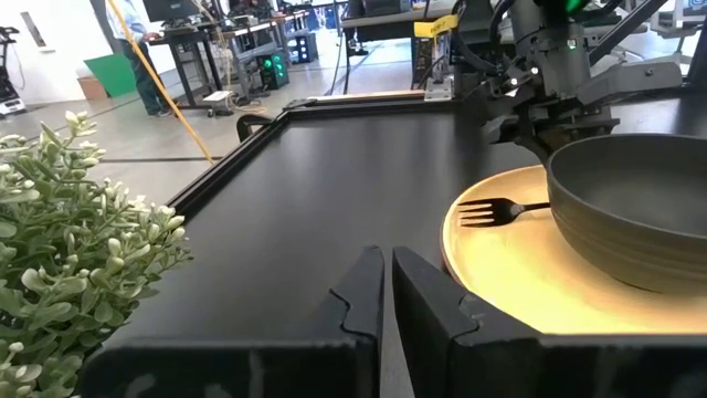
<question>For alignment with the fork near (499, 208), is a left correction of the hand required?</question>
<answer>No.</answer>
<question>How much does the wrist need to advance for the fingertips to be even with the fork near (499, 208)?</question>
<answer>22.8 cm.</answer>
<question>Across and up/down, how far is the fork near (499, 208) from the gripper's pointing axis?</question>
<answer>12.8 cm to the right / 6.9 cm down.</answer>
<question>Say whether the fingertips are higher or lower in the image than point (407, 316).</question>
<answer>Higher.</answer>
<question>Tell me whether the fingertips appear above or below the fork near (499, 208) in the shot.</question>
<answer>Below.</answer>
